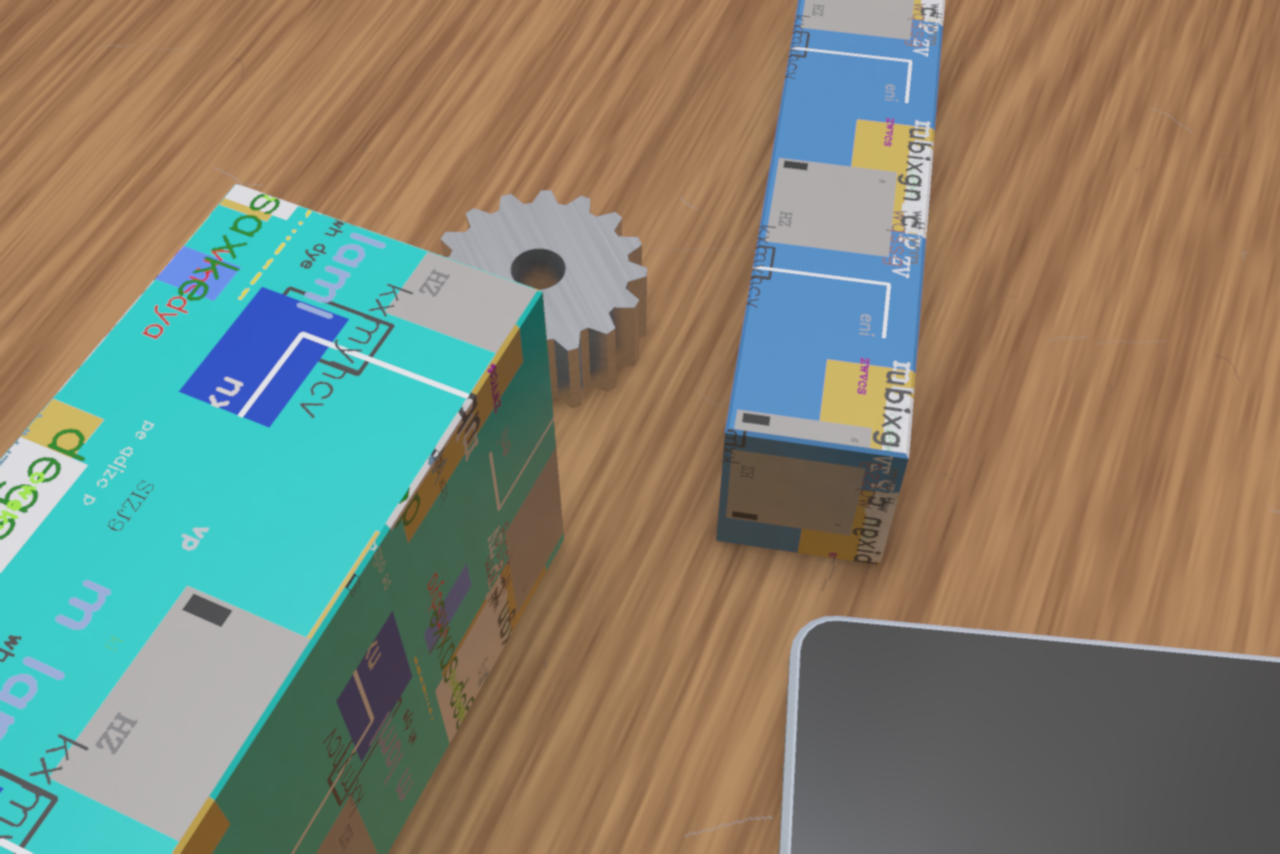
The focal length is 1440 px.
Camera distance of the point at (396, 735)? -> Approx. 278 mm
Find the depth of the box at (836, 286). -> Approx. 329 mm
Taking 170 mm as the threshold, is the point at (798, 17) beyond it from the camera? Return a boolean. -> True
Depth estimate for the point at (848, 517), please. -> Approx. 324 mm
